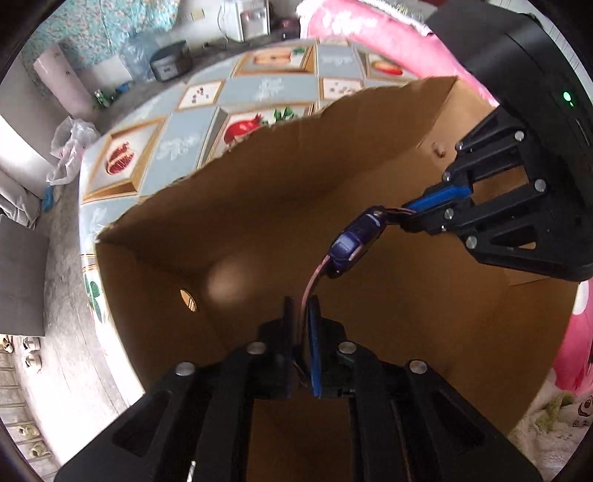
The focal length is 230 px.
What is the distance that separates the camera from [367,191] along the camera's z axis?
211 mm

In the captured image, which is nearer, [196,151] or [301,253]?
[301,253]

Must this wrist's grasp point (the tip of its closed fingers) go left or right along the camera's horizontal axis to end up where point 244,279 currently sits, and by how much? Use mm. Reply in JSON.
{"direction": "left", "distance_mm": 44}

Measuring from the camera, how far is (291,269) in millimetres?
191

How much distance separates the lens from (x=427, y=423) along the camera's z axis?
0.134 feet

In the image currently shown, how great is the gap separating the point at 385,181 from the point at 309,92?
0.168 m

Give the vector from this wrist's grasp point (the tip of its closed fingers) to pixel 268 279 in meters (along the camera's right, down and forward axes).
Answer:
(-0.024, -0.010, 0.058)

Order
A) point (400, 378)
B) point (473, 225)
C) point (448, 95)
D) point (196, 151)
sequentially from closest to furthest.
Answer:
1. point (400, 378)
2. point (473, 225)
3. point (448, 95)
4. point (196, 151)

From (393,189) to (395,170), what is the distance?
25mm

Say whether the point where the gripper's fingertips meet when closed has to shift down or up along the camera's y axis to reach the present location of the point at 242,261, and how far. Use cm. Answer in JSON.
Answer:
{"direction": "up", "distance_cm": 2.5}

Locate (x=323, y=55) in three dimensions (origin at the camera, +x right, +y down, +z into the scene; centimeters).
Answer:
(4.7, -34.1, 29.0)

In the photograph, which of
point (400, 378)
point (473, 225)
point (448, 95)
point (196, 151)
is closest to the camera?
point (400, 378)

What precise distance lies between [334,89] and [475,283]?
30.6 cm

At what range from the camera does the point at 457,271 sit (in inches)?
7.50

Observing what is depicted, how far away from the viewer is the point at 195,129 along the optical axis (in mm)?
240

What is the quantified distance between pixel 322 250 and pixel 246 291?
7.4cm

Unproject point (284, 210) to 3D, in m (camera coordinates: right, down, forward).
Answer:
(-0.011, -0.034, 0.193)

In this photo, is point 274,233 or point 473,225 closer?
point 473,225

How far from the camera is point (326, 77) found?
0.881 feet

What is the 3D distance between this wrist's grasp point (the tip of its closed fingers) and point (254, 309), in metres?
0.063

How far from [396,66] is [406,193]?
0.291 m

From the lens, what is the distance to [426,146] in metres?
0.220

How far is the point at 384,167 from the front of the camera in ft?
0.722

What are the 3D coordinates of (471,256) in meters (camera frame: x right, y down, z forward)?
(0.189, 0.007, 0.195)

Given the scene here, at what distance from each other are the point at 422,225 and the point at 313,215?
96 mm

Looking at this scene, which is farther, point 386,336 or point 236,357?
point 386,336

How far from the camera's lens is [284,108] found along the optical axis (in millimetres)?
250
